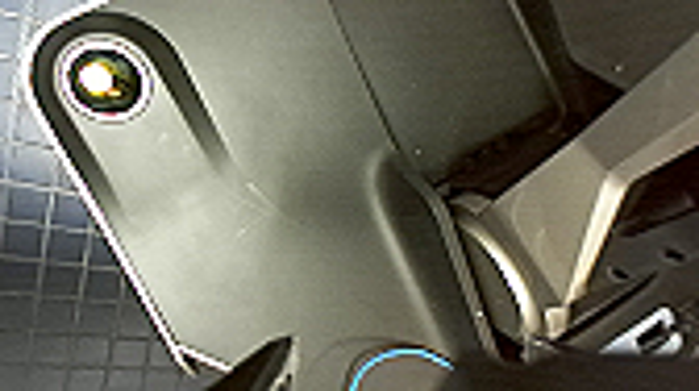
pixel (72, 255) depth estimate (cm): 32.7
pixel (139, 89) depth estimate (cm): 25.9
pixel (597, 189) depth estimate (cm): 18.5
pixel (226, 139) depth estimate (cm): 28.8
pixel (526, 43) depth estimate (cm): 36.4
